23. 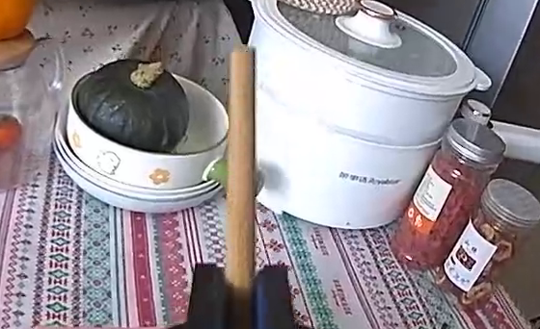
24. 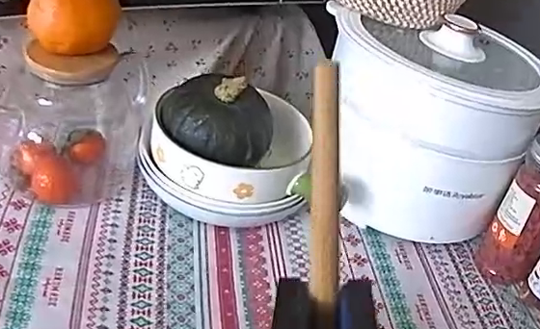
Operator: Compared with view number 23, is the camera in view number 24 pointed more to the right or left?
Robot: left
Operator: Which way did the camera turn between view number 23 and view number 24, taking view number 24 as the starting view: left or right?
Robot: right
